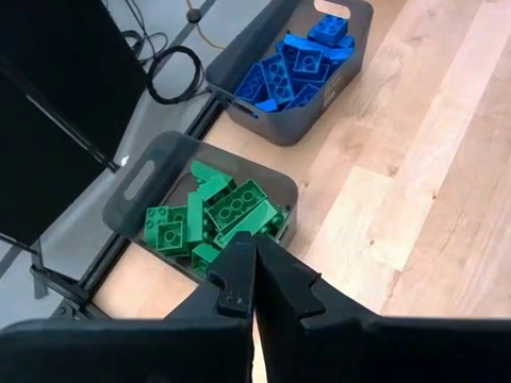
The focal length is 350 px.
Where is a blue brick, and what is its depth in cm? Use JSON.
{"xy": [252, 92], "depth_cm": 48.1}
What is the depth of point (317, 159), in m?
0.439
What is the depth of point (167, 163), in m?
0.448
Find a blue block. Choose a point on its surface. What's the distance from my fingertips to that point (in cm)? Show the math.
Where the fingertips would meet: at (253, 255), depth ≈ 11.0 cm
Blue block: at (278, 81), depth ≈ 47.0 cm
Ahead = object depth - fingertip depth = 47.0 - 11.0 = 36.0 cm
Right of the fingertips ≈ 6.8 cm
Down from the fingertips ≈ -17.4 cm
Straight-line distance = √(ahead² + right² + down²) = √(36.0² + 6.8² + (-17.4)²) = 40.6 cm
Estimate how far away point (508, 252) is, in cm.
33.2
